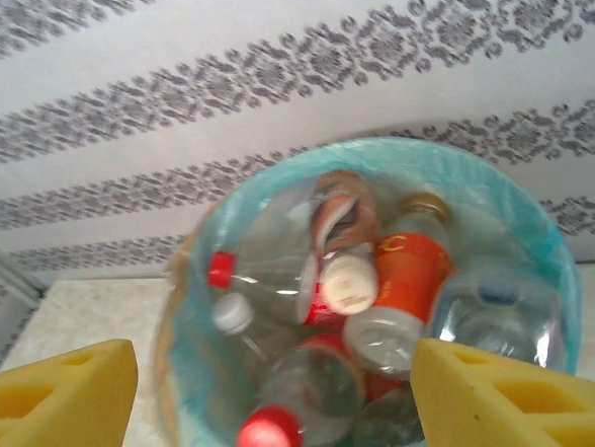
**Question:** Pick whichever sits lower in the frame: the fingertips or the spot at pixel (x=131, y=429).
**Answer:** The spot at pixel (x=131, y=429).

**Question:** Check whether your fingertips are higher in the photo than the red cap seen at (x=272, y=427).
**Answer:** Yes.

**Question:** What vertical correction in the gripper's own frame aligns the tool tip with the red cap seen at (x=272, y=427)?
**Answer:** Down: 4.2 in.

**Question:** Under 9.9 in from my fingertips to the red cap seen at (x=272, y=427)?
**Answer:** Yes.

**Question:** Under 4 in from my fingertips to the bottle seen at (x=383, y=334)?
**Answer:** No.

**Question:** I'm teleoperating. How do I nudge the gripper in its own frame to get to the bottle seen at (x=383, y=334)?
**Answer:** Right: 2.7 in, then down: 4.0 in, then forward: 4.5 in.

